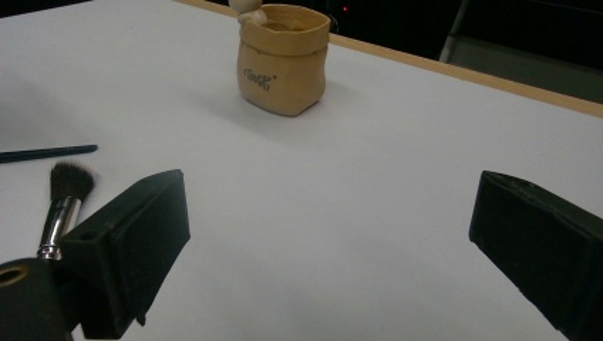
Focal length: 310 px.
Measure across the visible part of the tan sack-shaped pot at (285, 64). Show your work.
Actual size ≈ 7.6 cm
Edge pixels: (238, 56), (323, 62)
Size in the image = √((323 − 238)² + (62 − 56)²) = 85 px
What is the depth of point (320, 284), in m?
0.165
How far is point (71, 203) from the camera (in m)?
0.188
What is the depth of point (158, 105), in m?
0.293
